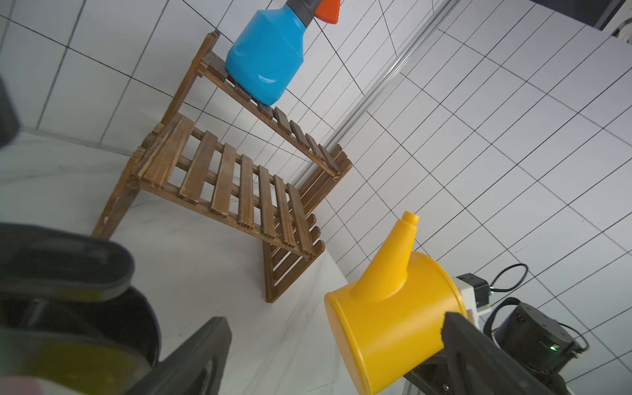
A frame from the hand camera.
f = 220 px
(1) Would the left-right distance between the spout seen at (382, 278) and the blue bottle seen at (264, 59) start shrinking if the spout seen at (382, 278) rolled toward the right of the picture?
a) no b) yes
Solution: a
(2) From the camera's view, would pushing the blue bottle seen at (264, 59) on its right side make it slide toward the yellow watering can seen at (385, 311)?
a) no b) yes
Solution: a
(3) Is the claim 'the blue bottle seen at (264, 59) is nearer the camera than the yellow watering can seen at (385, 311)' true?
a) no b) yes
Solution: a
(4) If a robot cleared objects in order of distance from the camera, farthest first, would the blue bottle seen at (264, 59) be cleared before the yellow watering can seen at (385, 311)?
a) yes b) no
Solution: a
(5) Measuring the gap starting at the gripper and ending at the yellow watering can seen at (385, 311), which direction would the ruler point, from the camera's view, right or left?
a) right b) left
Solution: a
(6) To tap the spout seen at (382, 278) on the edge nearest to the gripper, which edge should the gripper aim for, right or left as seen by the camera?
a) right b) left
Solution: b
